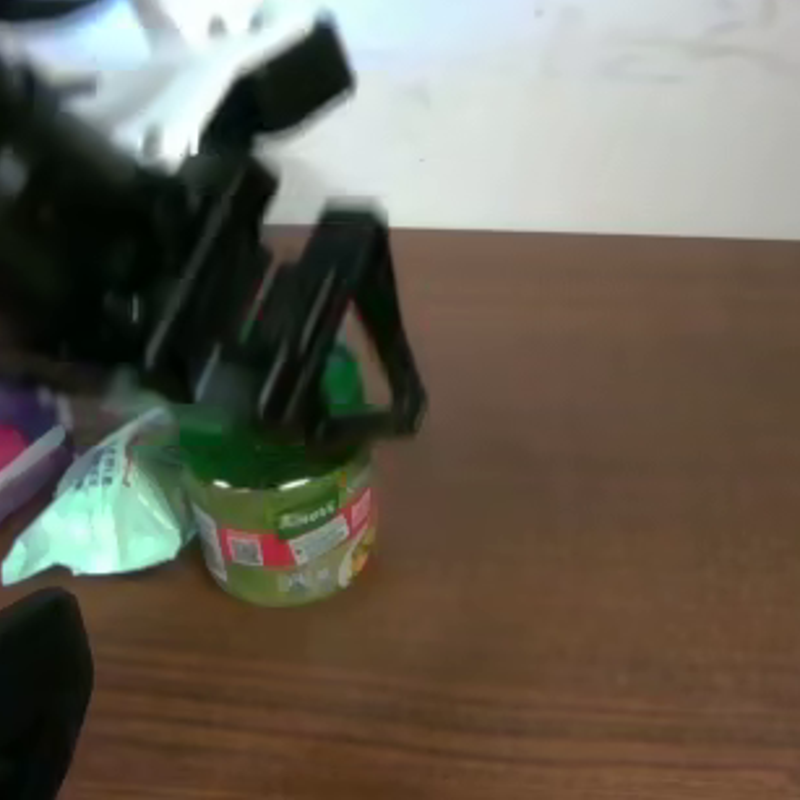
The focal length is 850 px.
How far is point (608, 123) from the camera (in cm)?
58.6
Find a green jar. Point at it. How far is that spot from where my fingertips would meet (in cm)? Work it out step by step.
Where the fingertips would meet: at (504, 638), depth: about 9.5 cm
Green jar: at (280, 496), depth: about 28.7 cm
Ahead = object depth - fingertip depth = 28.7 - 9.5 = 19.2 cm
Right of the fingertips: about -7.6 cm
Down from the fingertips: about 2.2 cm
Straight-line distance = sqrt(ahead^2 + right^2 + down^2) = sqrt(19.2^2 + (-7.6)^2 + 2.2^2) = 20.8 cm
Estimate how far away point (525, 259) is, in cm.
59.1
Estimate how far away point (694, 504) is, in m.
0.371
